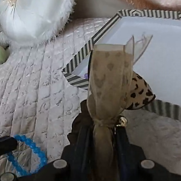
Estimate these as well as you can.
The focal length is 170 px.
The surface at (31, 151) is at a depth of 25.7cm.
Relative to the camera, the surface at (158, 91) sits at a depth of 24.2cm.
The camera is separated from the surface at (168, 10) by 32.1cm.
The camera sees the surface at (84, 42) at a depth of 43.0cm.
The distance from the camera to the surface at (7, 89) is 42.2cm.
The surface at (41, 20) has a depth from the camera of 44.8cm.
Looking through the camera, the surface at (82, 31) is about 47.7cm away.
distance from the surface at (41, 20) to the surface at (84, 42) is roughly 14.8cm
